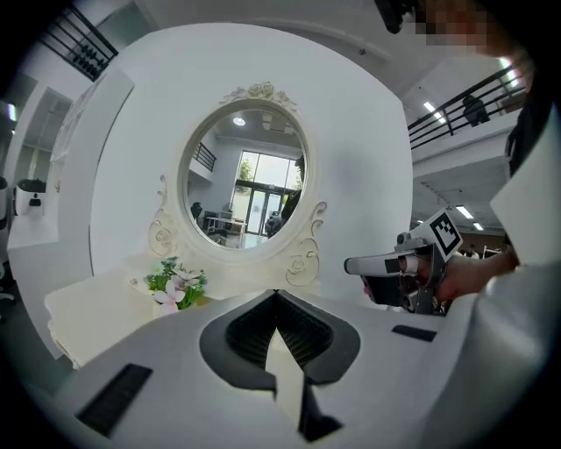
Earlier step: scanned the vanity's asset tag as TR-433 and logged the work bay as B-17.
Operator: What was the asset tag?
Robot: It was TR-433.
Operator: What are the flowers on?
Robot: The flowers are on the cream vanity, below the mirror.
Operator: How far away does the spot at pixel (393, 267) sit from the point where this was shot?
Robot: The spot at pixel (393, 267) sits about 5.8 inches away.
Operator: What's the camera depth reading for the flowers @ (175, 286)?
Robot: About 8.7 inches.
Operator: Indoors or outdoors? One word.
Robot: Indoors
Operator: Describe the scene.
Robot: A gripper with dark ribbed fingers points toward a cream vanity with an ornate oval mirror, set against a white wall. Artificial-looking flowers sit on the left of the vanity, and a hand on the right holds a device with a black-and-white square marker. Railings and ceiling lights are visible in the large room around it.
